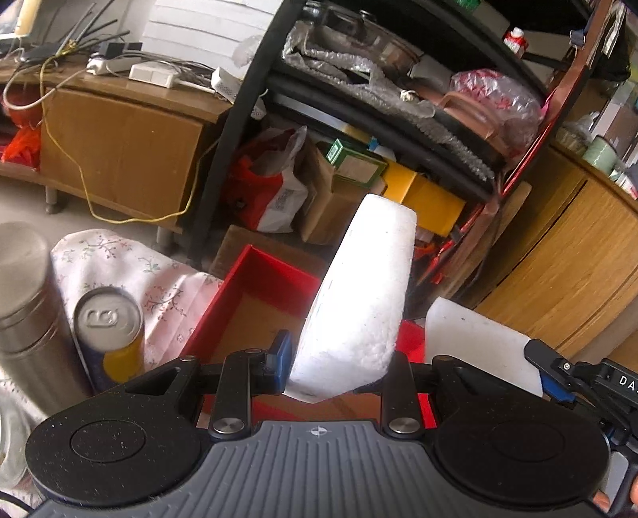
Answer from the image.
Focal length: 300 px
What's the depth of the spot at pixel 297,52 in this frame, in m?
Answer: ~0.374 metres
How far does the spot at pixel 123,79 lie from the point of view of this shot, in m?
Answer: ~0.422 metres
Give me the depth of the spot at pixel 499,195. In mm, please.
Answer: ~536 millimetres
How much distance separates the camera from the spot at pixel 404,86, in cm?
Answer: ~46.5 centimetres
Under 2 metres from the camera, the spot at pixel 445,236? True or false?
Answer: true
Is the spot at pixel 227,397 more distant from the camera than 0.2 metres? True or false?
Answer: false
